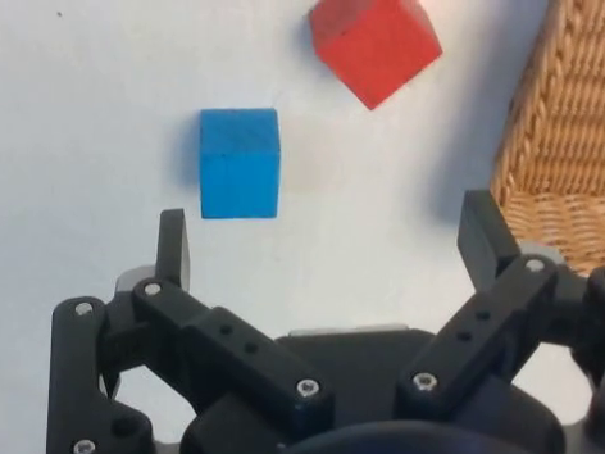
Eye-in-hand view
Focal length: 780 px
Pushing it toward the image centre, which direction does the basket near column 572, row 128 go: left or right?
Left.

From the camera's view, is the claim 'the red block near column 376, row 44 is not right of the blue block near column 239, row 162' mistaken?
Yes.

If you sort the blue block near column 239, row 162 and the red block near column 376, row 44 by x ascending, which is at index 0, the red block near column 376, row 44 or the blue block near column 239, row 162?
The blue block.

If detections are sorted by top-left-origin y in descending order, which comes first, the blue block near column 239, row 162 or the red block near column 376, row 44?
The blue block.

